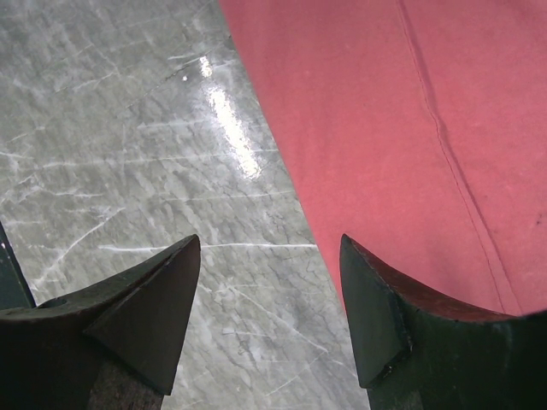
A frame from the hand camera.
The depth of point [361, 392] is 25.7 cm.
Comparing point [379, 314] and point [75, 352], the more distant object is point [379, 314].
The estimated depth of point [206, 246] from the camera is 28.2 cm.
